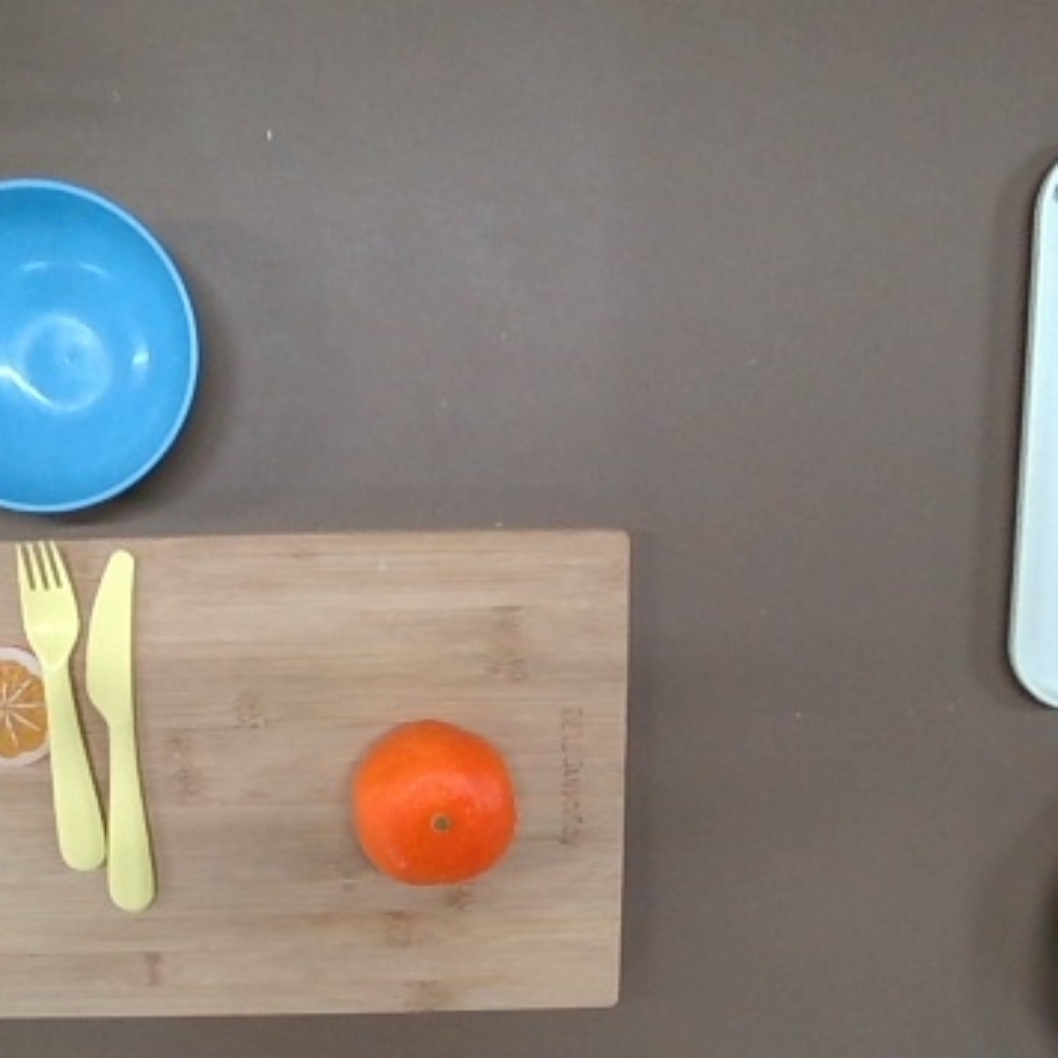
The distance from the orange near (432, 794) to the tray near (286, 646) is 10.3 centimeters.
